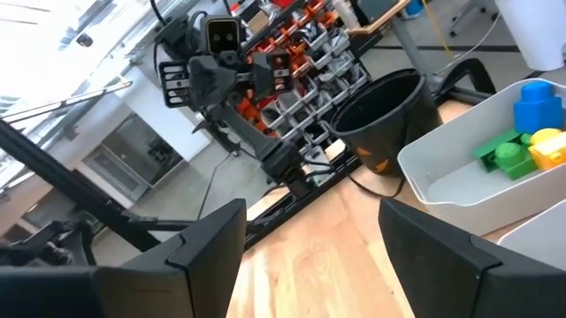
Which vertical rule-of-thirds line is the blue block at column 539, row 113 farther from: right or left?
Answer:
left
Because of the yellow plastic block at column 546, row 151, which side of the frame is the safe lane, right or left?
Answer:
left
